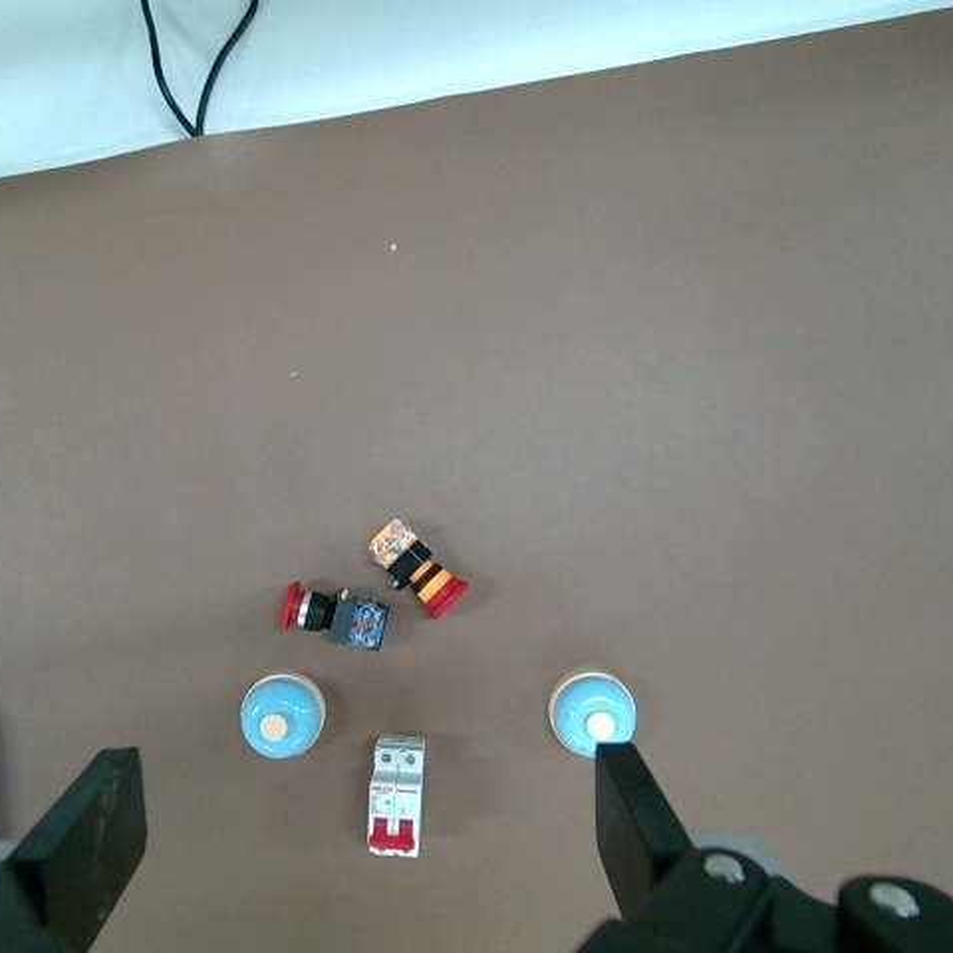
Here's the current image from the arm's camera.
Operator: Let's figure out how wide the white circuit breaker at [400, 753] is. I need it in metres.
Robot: 0.036
